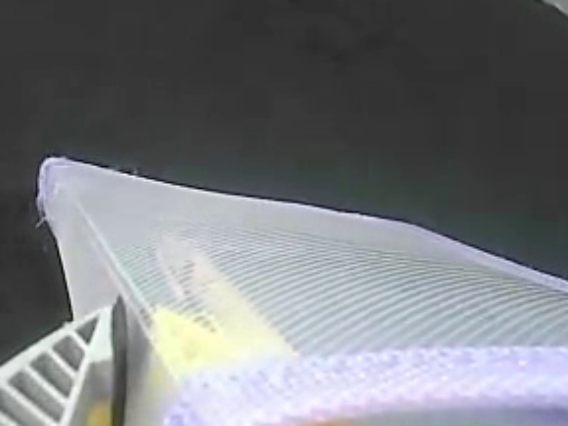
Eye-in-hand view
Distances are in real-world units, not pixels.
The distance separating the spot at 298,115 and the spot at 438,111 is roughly 0.06 m.
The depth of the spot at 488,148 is 0.36 m.
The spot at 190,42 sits 0.35 m from the camera.
